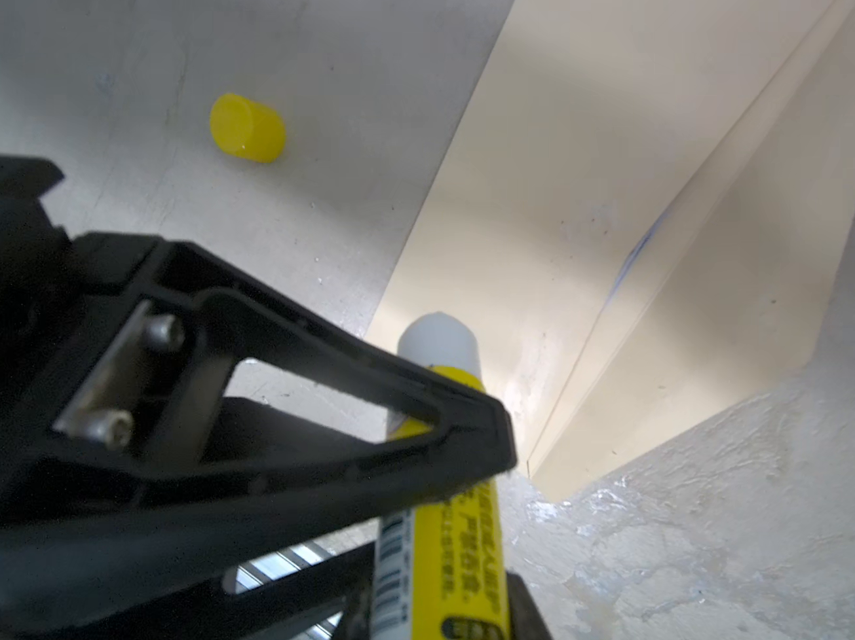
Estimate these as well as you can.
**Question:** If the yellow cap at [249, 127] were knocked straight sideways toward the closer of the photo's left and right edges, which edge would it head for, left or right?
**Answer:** Left

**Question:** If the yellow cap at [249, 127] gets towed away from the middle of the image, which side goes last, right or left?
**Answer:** Right

